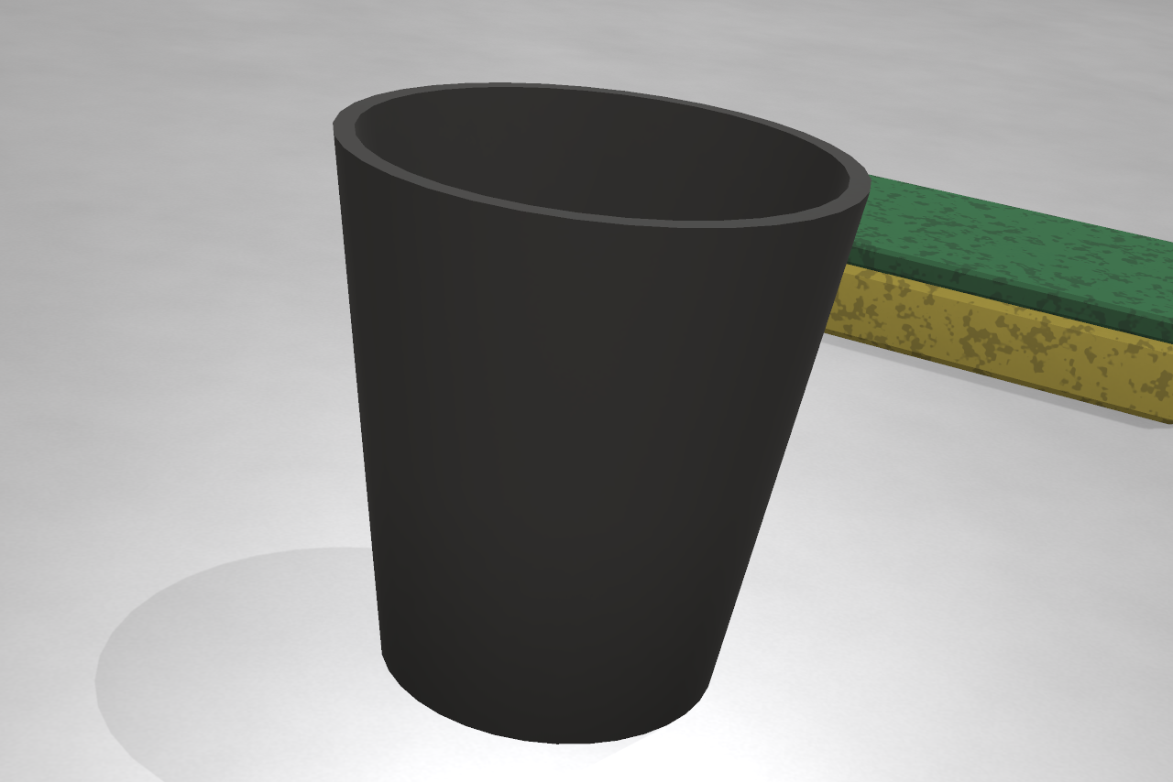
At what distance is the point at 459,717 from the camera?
24.4cm

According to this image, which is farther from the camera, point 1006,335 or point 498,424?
point 1006,335

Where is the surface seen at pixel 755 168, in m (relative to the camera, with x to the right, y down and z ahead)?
(0.026, -0.035, 0.261)

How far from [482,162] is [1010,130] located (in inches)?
17.72

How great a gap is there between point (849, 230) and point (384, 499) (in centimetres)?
7.6

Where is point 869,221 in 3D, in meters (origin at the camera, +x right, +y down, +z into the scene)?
(0.073, -0.044, 0.427)

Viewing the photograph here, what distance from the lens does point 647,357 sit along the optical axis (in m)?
0.211

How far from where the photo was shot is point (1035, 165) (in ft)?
2.025

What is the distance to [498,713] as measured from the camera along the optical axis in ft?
0.791

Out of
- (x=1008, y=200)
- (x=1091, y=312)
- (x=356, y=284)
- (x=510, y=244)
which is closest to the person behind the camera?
(x=510, y=244)

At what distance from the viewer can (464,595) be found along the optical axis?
0.765 feet

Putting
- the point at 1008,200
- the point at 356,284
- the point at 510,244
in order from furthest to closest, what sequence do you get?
the point at 1008,200 → the point at 356,284 → the point at 510,244

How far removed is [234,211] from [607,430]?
10.71 inches

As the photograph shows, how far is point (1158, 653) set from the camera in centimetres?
28.7

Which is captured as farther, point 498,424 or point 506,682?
point 506,682

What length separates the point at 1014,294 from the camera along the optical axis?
1.289 feet

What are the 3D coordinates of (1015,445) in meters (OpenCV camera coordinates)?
(0.094, 0.012, 0.366)

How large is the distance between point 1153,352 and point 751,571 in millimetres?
137

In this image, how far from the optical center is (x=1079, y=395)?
393mm

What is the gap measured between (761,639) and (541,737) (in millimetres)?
50

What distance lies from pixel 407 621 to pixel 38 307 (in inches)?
6.95

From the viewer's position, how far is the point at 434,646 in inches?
9.49

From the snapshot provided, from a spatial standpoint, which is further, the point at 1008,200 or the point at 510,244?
the point at 1008,200
